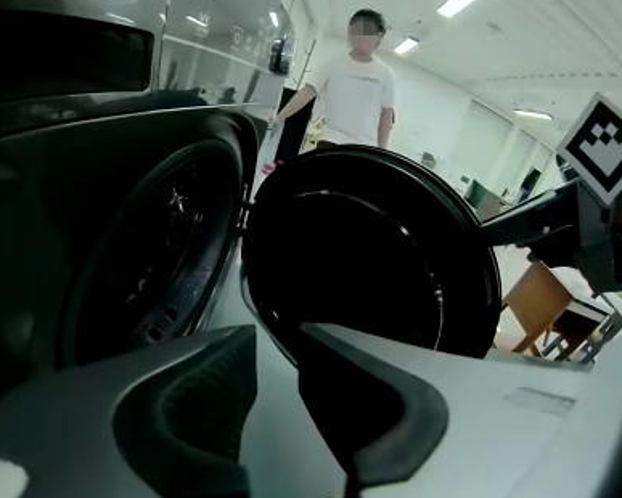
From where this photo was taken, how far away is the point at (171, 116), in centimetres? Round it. The camera is separated from the point at (171, 116) by 13 centimetres.
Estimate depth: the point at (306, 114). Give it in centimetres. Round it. The point at (306, 114) sits 179 centimetres from the camera.
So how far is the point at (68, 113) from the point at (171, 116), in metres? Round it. The distance of the point at (68, 113) from the point at (171, 116) is about 0.08 metres.
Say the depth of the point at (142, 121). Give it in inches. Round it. The point at (142, 121) sits 4 inches from the camera.
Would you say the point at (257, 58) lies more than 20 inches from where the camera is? Nope
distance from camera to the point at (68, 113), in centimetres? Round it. The z-distance from the camera to the point at (68, 113) is 6 centimetres.
